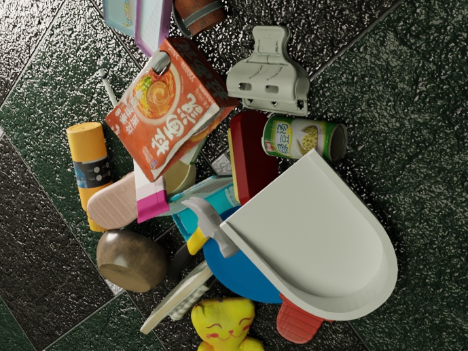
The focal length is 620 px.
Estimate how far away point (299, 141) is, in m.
0.962
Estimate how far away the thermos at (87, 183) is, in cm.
136.1
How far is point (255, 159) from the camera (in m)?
1.016
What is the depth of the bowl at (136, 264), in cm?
132.2
